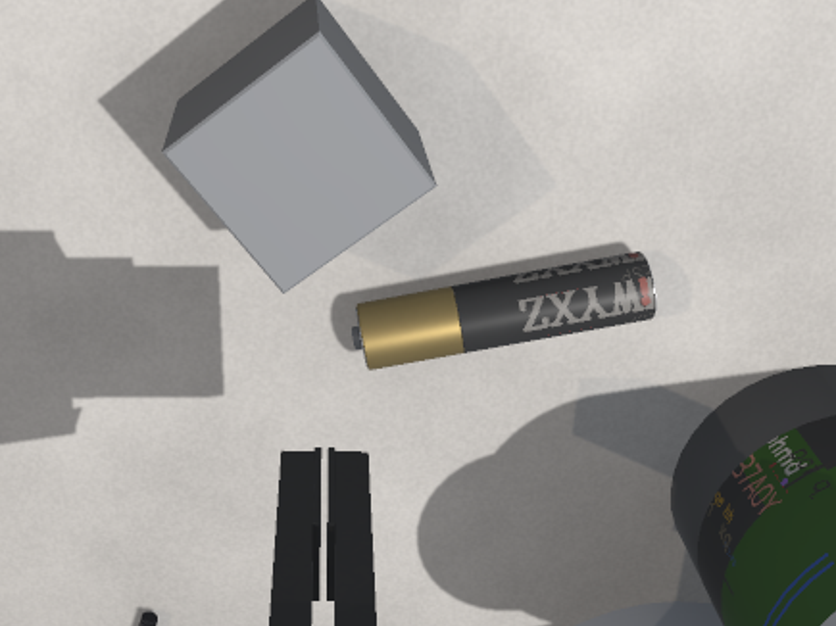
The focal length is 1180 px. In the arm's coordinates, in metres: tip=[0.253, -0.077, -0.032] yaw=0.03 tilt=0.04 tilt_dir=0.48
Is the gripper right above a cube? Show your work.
Cube: at (298, 146)
Where the gripper would land: (314, 288)
Gap right in the picture ≈ -0.003 m
Gap up in the picture ≈ 0.030 m
Picture right, in the arm's axes = (cos(yaw), sin(yaw)) = (cos(0.03), sin(0.03)) = (1.000, 0.030)
Picture up, in the arm's axes = (-sin(yaw), cos(yaw)) = (-0.030, 1.000)
Move = gap right * picture right + gap up * picture up = -0.003 * (1.000, 0.030) + 0.030 * (-0.030, 1.000) = (-0.004, 0.030) m
New position = tip + move = (0.253, -0.077) + (-0.004, 0.030) = (0.249, -0.047) m
Distance to move = sqrt((-0.004)^2 + 0.030^2) = 0.030 m
Lined up (within 0.02 m)? 0.030 >= 0.02, so no
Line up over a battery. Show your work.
Battery: at (506, 310)
Where the gripper would land: (314, 288)
Gap right in the picture ≈ 0.028 m
Gap up in the picture ≈ 0.000 m
Picture right, in the arm's axes = (cos(yaw), sin(yaw)) = (cos(0.03), sin(0.03)) = (1.000, 0.030)
Picture up, in the arm's axes = (-sin(yaw), cos(yaw)) = (-0.030, 1.000)
Move = gap right * picture right + gap up * picture up = 0.028 * (1.000, 0.030) + 0.000 * (-0.030, 1.000) = (0.028, 0.001) m
New position = tip + move = (0.253, -0.077) + (0.028, 0.001) = (0.281, -0.076) m
Distance to move = sqrt(0.028^2 + 0.001^2) = 0.028 m
Lined up before moving (within 0.02 m)? 0.028 >= 0.02, so no
